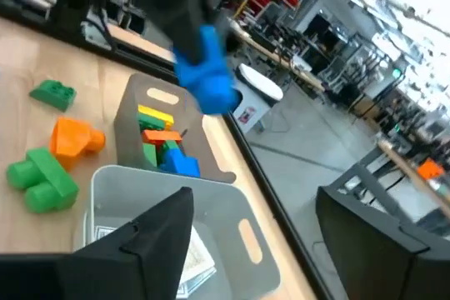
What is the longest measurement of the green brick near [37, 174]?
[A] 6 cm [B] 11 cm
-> [A]
